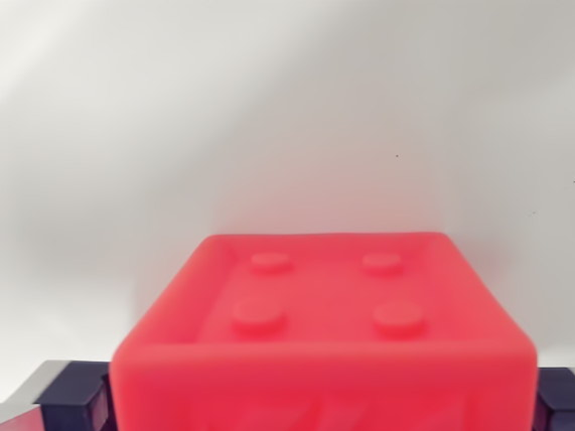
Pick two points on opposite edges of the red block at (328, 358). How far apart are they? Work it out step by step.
True size ≈ 5.5 cm
Edge pixels: (114, 358), (535, 358)
Size in pixels = 535 − 114 = 421 px
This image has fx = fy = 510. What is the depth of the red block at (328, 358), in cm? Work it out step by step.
Depth = focal length × true size / size in pixels = 510 × 5.5 / 421 = 6.7 cm
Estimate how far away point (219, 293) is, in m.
0.085
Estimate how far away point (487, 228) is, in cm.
11.2
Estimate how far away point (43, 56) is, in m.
0.101
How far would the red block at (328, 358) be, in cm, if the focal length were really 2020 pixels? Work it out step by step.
Depth = focal length × true size / size in pixels = 2020 × 5.5 / 421 = 26.4 cm
